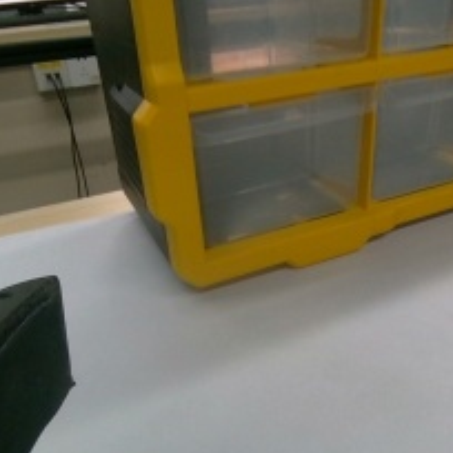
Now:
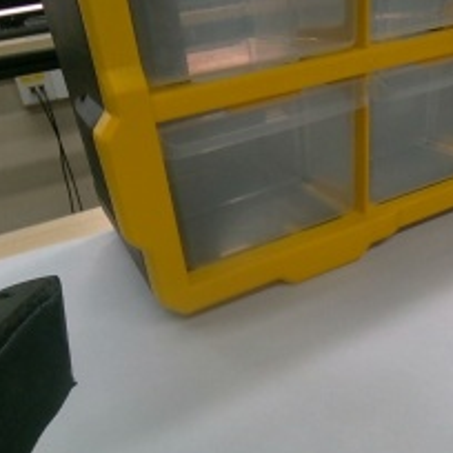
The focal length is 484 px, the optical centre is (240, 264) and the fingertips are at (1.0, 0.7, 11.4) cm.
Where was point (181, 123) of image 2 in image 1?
[210, 115]
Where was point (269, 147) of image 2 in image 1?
[283, 144]
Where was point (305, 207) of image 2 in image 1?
[311, 200]
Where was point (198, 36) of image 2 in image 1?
[228, 39]
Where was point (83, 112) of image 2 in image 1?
[120, 99]
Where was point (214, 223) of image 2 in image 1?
[230, 208]
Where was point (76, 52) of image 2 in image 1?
[118, 44]
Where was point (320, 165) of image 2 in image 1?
[328, 163]
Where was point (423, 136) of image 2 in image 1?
[424, 143]
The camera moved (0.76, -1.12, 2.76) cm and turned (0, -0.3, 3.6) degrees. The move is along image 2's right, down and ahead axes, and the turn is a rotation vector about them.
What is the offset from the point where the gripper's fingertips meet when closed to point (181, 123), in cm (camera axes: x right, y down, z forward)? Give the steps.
Match in image 1: (210, 115)
Lens distortion: small
With the camera's turn undone = (210, 115) rotated by (0, 0.3, -3.6) degrees = (203, 117)
Shift in x = 203 - 181 = 22 px
Pixels from centre = 203 - 240 = -37 px
Depth = (focal length · move right - pixels from centre · move ahead) / shift = (484 · 0.76 - (-37) · 2.76) / 22 = (367.84 - (-102.12)) / 22 = 469.96 / 22 = 21.4 cm
Right of the camera = (x - centre x) · depth / focal length = (181 - 240) · 21.4 / 484 = -2.6 cm
Down from the camera = (y - centre y) · depth / focal length = (123 - 264) · 21.4 / 484 = -6.2 cm
From the fingertips = (right, down, depth) - fingertips = (-2.6, -6.2, 21.4) - (1.0, 0.7, 11.4) = (-3.6, -6.9, 10.0) cm
Between the fingers? no
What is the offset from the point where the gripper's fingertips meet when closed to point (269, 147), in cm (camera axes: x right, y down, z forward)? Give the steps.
Match in image 1: (283, 144)
Lens distortion: small
With the camera's turn undone = (283, 144) rotated by (0, 0.3, -3.6) degrees = (278, 141)
Shift in x = 278 - 269 = 9 px, too small to triangulate
Depth ≈ 25.2 cm
Right of the camera = (x - centre x) · depth / focal length = (269 - 240) · 25.2 / 484 = 1.5 cm
Down from the camera = (y - centre y) · depth / focal length = (147 - 264) · 25.2 / 484 = -6.1 cm
From the fingertips = (right, down, depth) - fingertips = (1.5, -6.1, 25.2) - (1.0, 0.7, 11.4) = (0.5, -6.8, 13.8) cm
Between the fingers? no
